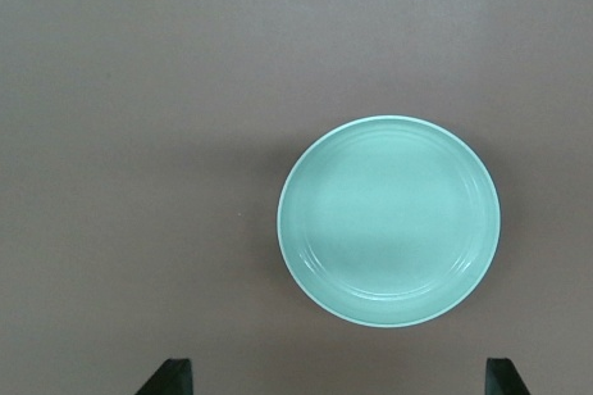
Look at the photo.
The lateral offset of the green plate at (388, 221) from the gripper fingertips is 2.6 centimeters to the right.
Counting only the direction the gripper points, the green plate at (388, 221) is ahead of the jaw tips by 30.0 centimeters.
